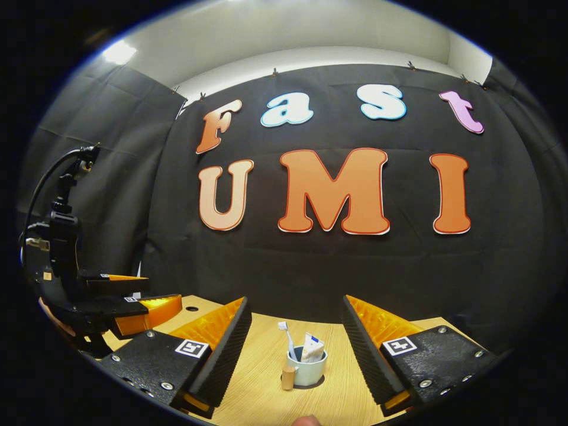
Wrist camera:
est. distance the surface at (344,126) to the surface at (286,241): 0.514 m
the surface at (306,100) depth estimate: 0.683 m
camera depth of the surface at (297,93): 0.705 m
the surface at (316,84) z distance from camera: 0.677 m
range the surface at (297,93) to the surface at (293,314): 1.048 m
